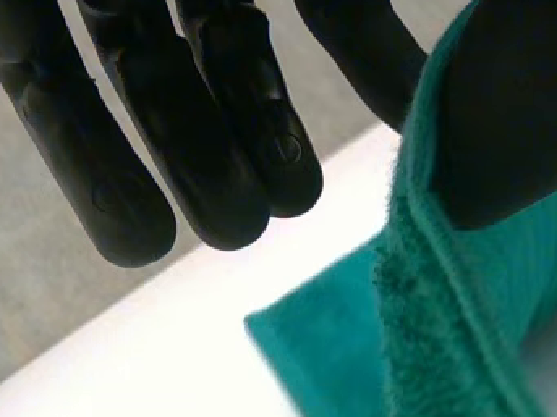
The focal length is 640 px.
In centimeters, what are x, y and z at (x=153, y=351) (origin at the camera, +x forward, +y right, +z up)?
(55.2, -10.9, -12.6)

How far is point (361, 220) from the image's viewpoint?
0.553 meters

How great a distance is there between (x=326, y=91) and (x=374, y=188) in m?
0.163

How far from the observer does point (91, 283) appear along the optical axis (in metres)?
0.685

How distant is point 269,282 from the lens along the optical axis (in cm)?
54.8

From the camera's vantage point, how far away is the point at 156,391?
1.624 ft

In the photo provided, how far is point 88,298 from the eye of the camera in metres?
0.688

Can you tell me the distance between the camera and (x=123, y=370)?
55.0 cm

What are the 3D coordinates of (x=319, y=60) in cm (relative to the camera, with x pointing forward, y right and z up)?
(70.0, 4.5, 15.9)

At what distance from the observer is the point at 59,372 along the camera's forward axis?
619 mm

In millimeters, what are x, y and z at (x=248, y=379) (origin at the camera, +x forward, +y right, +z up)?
(446, -21, -122)

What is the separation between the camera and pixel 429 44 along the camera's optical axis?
2.379 ft

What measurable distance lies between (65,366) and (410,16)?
520 millimetres

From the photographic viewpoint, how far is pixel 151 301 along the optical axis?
64.3 centimetres
